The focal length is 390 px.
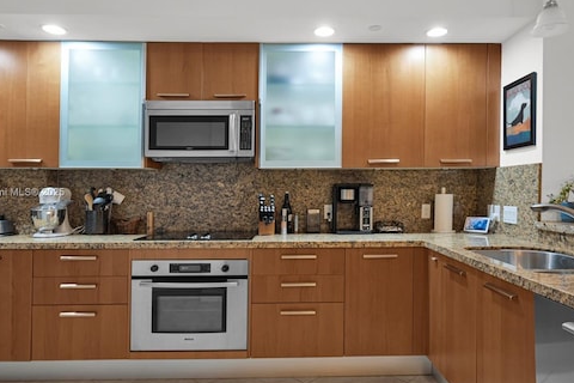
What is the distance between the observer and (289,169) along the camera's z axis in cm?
309

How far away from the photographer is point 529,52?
249 cm

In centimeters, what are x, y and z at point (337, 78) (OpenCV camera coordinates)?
(37, -82, 285)

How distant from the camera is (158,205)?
3152 mm

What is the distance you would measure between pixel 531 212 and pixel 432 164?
0.70 metres

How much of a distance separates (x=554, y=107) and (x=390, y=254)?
134 centimetres

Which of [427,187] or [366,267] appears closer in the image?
[366,267]

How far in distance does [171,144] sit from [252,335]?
1.42 meters

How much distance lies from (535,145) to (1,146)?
141 inches

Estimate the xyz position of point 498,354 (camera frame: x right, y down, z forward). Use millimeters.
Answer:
(903, 697, 1666)

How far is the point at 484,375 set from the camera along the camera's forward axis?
1.78 m

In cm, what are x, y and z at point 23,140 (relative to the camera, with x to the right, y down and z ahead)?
(-186, -36, 282)

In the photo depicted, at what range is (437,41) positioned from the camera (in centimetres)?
283

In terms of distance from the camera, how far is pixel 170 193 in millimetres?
3163

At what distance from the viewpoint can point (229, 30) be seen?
8.67ft

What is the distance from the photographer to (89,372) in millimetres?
2554

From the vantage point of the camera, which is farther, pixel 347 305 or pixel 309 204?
pixel 309 204

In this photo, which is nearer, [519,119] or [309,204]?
[519,119]

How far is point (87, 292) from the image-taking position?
99.7 inches

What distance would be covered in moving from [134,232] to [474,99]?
8.93 feet

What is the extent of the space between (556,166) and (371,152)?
3.76 ft
